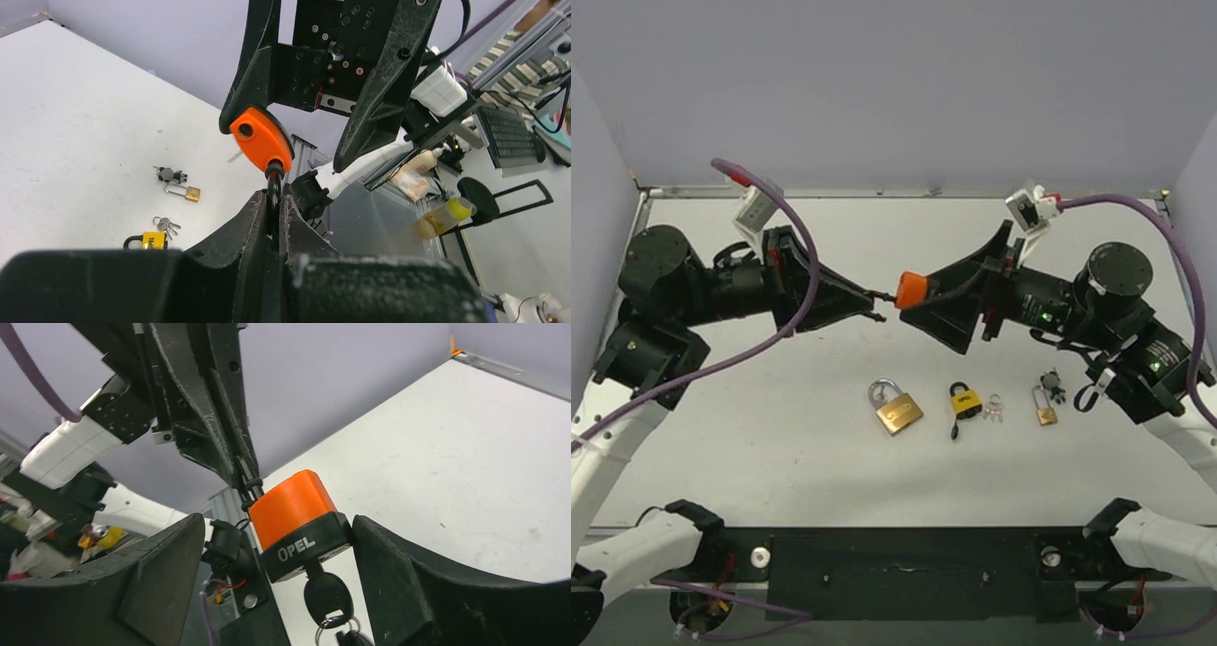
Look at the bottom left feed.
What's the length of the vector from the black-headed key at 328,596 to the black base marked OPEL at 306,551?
2.4 cm.
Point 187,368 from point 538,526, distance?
56.2 cm.
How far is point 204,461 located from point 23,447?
62.7 cm.
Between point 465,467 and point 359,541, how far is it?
55.8 cm.
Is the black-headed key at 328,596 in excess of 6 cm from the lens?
Yes.
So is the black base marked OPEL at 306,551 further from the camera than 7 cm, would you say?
Yes.
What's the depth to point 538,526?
46.1 cm.
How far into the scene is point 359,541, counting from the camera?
13.6 cm.
